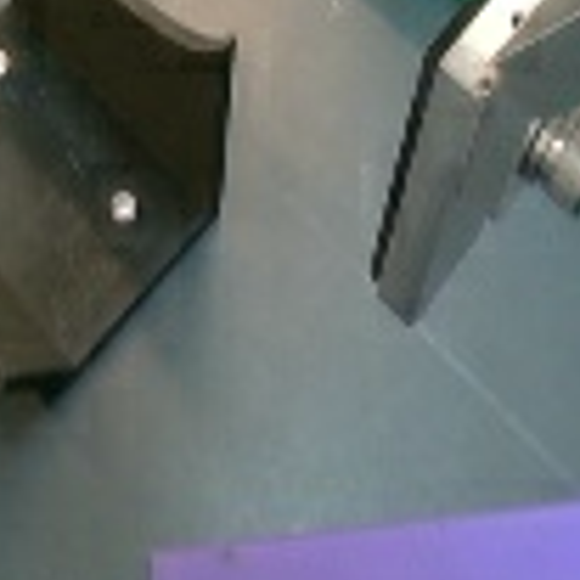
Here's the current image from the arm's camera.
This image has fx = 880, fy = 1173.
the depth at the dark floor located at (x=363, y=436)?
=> 12.4 inches.
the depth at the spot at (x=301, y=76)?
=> 14.8 inches.
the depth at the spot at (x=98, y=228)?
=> 12.8 inches.
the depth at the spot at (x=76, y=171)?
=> 13.1 inches.
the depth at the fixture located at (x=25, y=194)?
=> 12.8 inches.
